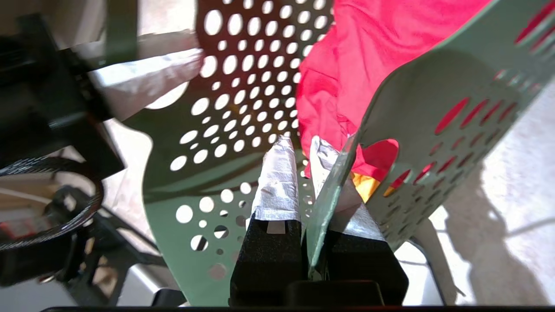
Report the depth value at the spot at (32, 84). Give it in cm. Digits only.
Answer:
15.6
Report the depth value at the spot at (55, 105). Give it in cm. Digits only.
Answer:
15.7
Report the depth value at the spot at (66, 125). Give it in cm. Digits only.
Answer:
15.8
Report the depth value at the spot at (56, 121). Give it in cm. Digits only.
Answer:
15.5
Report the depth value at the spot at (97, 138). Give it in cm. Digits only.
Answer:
17.3
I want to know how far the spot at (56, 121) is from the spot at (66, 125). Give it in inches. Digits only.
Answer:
0.2
